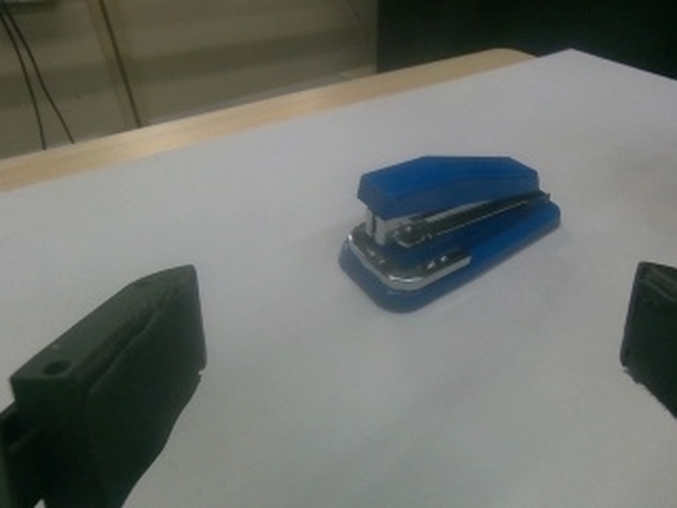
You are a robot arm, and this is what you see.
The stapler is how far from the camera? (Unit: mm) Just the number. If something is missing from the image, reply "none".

234

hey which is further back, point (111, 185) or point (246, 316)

point (111, 185)

